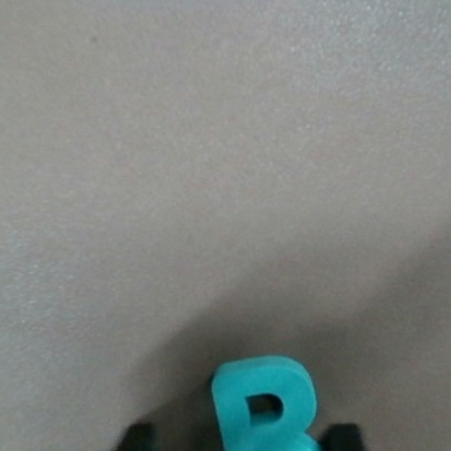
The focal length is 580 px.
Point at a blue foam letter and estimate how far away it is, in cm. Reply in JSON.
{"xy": [254, 438], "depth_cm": 14.9}
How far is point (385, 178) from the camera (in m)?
0.15
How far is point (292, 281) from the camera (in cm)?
14.9
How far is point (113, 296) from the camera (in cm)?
15.0
